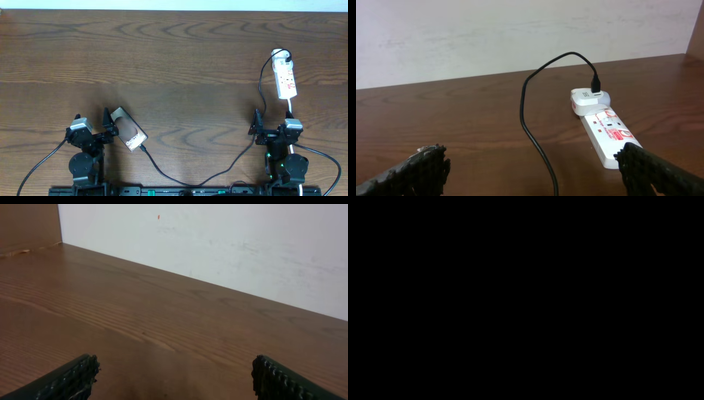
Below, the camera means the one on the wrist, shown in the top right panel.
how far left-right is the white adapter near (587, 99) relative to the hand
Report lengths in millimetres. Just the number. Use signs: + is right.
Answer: 108
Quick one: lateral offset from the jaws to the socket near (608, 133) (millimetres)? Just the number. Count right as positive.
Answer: 132
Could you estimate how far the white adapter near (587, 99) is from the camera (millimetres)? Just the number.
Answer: 327
